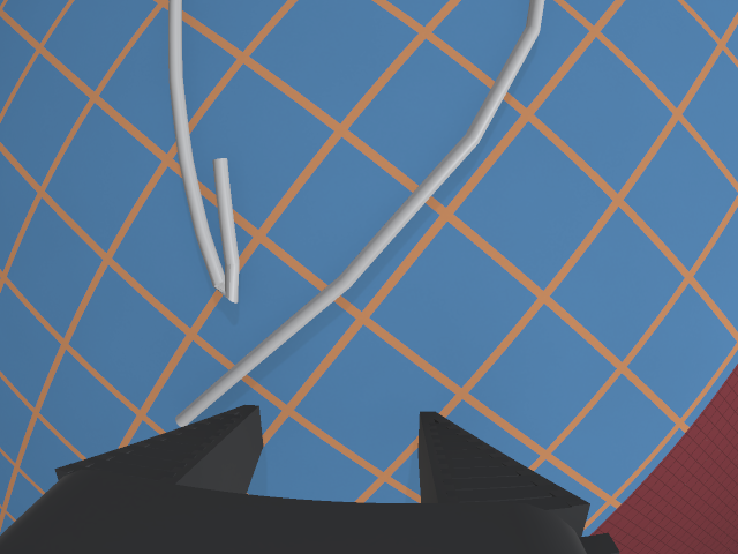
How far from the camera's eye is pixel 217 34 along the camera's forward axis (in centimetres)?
10.7

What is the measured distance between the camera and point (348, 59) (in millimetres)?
107

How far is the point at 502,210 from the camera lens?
0.111 metres

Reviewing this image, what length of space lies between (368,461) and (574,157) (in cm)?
9.9

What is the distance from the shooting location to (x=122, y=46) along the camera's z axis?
0.108m

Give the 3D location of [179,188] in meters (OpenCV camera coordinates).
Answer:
(-0.050, -0.023, 0.114)

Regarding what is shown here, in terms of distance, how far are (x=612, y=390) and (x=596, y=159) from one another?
2.57 inches

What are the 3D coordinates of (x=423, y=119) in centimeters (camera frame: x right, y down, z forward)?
(1.3, -3.9, 10.9)

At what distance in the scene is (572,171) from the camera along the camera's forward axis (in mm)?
109

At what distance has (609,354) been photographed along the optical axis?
0.115 m

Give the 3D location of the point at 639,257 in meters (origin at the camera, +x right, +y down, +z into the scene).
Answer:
(0.074, -0.005, 0.111)

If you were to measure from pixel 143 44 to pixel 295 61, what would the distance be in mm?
46

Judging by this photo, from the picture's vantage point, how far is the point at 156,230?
116 millimetres

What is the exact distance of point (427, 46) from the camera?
106 mm

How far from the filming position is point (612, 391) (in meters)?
0.117

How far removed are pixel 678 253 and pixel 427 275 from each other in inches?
2.89

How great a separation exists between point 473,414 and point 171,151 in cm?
10.8
